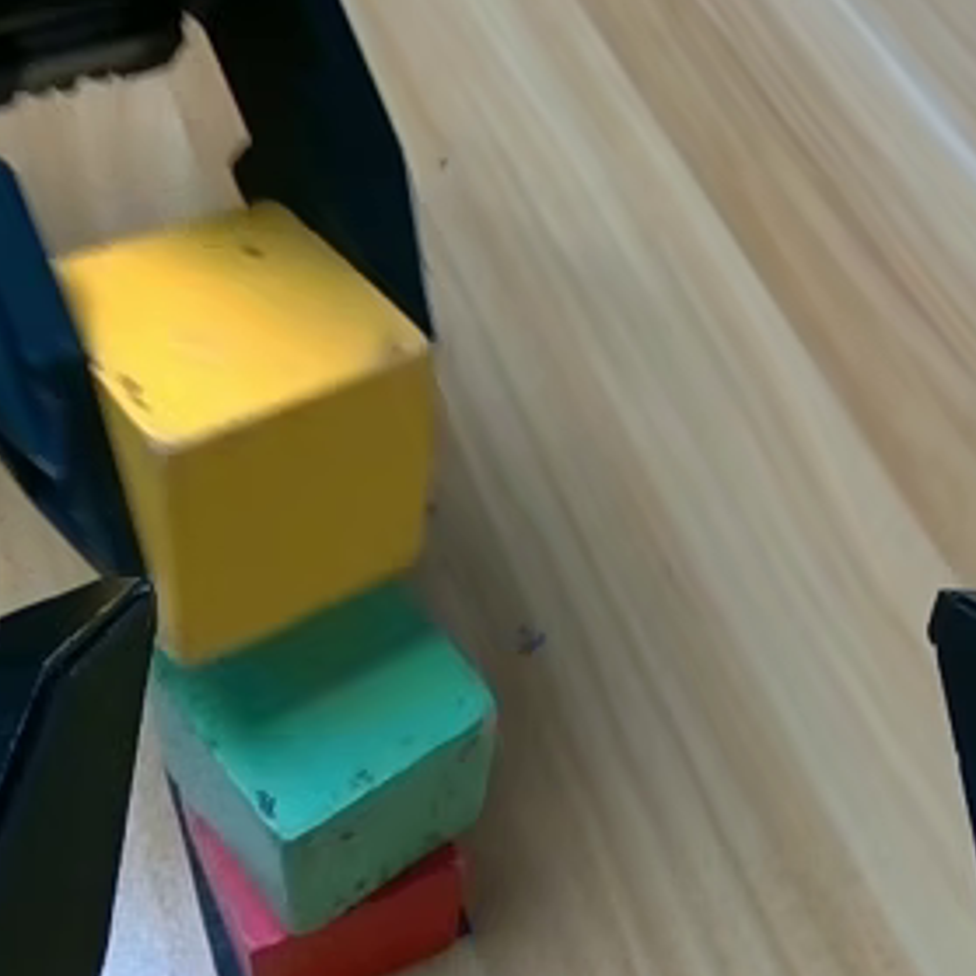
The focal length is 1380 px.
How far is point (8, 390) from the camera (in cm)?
17.0
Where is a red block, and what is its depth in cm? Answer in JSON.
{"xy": [404, 925], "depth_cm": 25.1}
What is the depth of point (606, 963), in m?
0.265
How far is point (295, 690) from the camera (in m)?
0.218
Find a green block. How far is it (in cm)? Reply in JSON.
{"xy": [334, 743], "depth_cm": 21.3}
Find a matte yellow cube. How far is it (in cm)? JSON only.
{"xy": [264, 383], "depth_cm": 17.5}
